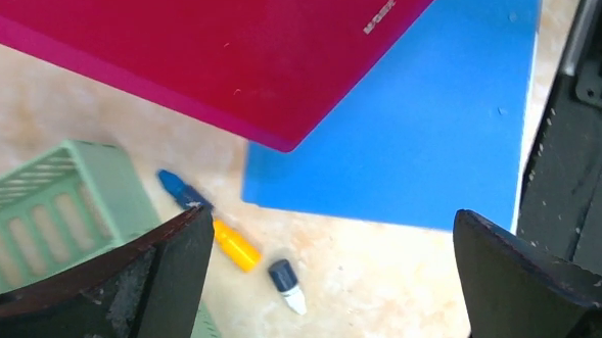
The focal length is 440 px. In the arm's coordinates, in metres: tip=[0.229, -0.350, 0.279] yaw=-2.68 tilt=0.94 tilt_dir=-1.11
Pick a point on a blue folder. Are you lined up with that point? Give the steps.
Blue folder: pixel (407, 158)
Going straight down, the gripper lands at: (328, 206)
Offset right in the image ≈ 0.072 m
Offset up in the image ≈ 0.044 m
Image right, in the arm's axes = (cos(yaw), sin(yaw)) = (cos(-2.68), sin(-2.68)) = (-0.895, -0.445)
Image up, in the arm's axes = (-sin(yaw), cos(yaw)) = (0.445, -0.895)
Move = offset right × image right + offset up × image up = 0.072 × (-0.895, -0.445) + 0.044 × (0.445, -0.895) = (-0.045, -0.071) m
Target = tip + move = (0.229, -0.350) + (-0.045, -0.071) = (0.184, -0.421) m
Distance to move = √((-0.045)² + (-0.071)²) = 0.084 m
Lined up (within 0.02 m)? 0.084 ≥ 0.02, so no
